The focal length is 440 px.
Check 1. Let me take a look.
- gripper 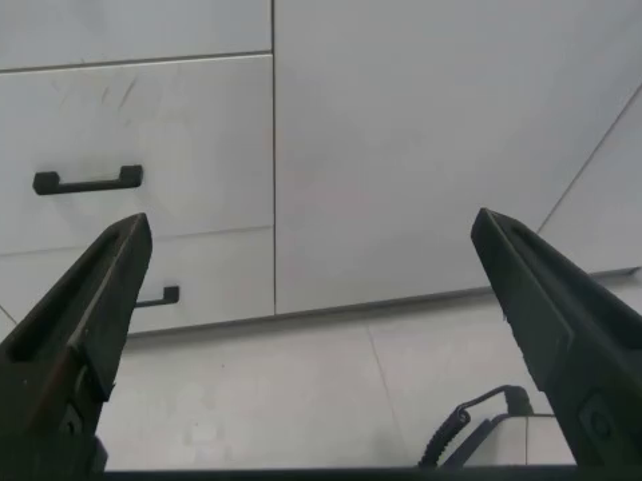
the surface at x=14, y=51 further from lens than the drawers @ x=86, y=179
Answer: no
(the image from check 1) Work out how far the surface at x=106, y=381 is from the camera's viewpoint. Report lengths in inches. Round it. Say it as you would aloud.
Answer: three inches
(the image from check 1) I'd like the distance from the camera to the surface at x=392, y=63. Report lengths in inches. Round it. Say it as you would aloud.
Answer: sixteen inches
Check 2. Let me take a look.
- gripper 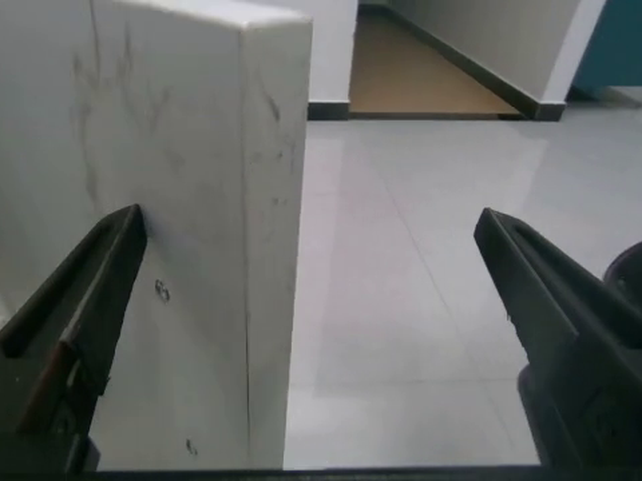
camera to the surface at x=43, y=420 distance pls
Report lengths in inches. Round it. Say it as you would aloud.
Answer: three inches
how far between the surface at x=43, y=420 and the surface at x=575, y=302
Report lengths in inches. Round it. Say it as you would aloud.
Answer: four inches
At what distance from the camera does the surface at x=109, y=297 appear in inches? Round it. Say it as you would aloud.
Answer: four inches
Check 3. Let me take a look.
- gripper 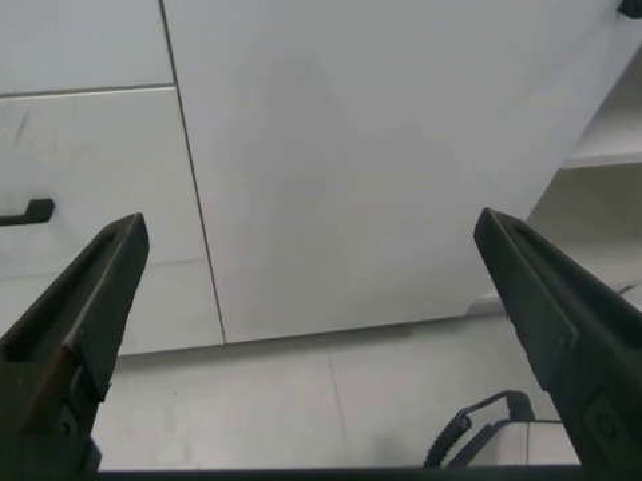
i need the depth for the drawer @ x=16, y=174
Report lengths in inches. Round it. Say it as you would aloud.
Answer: fourteen inches
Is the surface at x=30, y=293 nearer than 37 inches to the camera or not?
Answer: yes
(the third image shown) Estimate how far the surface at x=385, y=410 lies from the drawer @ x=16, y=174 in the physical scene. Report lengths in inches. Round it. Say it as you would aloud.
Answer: twenty-five inches
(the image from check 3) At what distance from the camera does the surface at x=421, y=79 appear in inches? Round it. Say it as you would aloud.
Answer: fifteen inches
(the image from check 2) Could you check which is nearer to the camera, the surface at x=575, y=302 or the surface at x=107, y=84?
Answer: the surface at x=575, y=302
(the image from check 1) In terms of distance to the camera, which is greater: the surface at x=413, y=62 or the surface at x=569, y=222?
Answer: the surface at x=569, y=222
